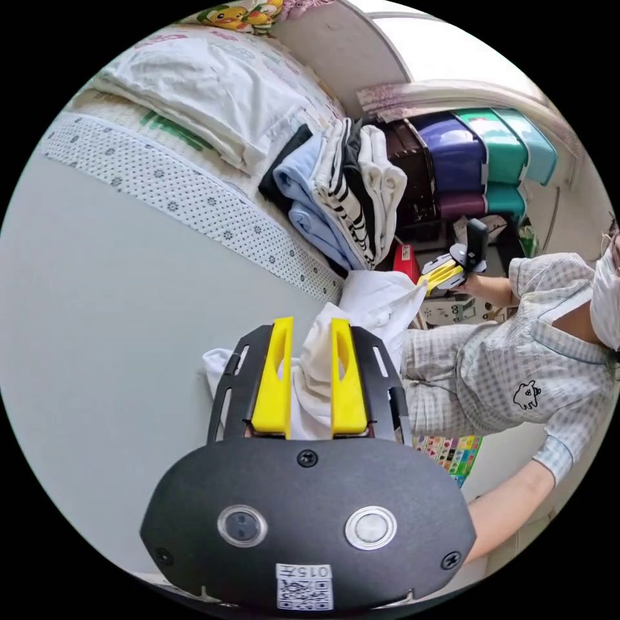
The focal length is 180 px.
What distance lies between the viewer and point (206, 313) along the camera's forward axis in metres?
0.17

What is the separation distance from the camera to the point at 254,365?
83 mm

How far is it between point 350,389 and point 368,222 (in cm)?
40.4

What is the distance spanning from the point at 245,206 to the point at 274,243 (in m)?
0.07

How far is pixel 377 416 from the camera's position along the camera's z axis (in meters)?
0.06

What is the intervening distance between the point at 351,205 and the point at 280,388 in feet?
1.12

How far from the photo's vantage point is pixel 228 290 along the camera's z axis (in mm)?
190

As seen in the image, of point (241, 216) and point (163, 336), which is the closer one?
point (163, 336)

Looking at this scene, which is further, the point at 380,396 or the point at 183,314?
the point at 183,314

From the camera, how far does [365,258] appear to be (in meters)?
0.46

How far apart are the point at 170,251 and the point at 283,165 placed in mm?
233

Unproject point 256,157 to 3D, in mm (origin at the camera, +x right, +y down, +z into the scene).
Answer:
(-86, -243, 208)

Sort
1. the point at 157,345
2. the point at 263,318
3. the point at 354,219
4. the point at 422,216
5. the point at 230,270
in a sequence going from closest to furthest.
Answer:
the point at 157,345 < the point at 230,270 < the point at 263,318 < the point at 354,219 < the point at 422,216

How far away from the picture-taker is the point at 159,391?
0.12 m

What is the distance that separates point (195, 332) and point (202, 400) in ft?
0.24

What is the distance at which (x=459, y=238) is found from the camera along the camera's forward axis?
1.01m

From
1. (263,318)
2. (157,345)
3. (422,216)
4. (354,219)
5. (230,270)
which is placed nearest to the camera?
(157,345)

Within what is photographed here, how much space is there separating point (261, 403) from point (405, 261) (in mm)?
1299

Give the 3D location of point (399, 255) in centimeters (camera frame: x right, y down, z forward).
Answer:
(61.4, -42.6, 115.5)

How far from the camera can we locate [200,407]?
155mm

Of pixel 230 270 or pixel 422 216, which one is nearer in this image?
pixel 230 270

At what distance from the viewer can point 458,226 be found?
1.02m

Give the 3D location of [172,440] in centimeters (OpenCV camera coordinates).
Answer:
(-14.1, 12.4, 12.2)
